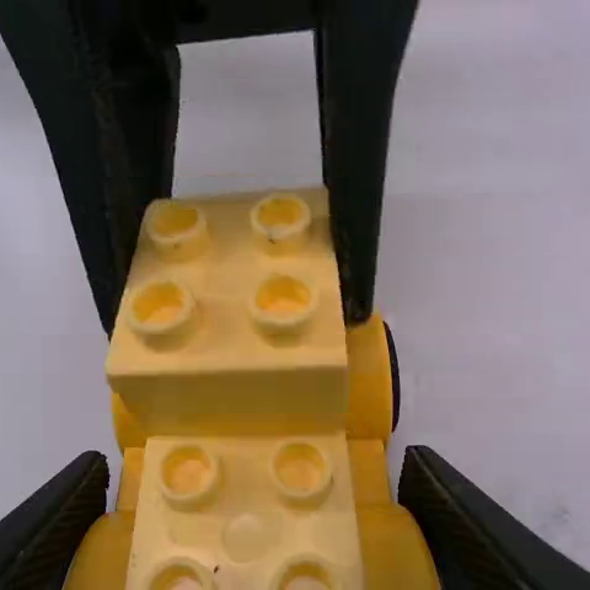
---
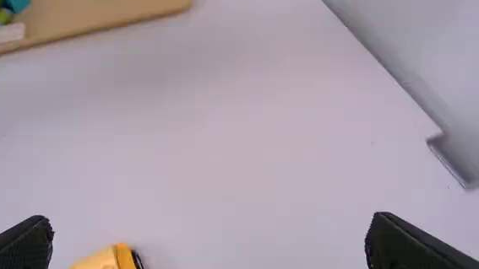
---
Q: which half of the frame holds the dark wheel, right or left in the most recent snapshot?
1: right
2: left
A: 2
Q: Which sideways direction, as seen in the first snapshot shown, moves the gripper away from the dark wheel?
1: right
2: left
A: 2
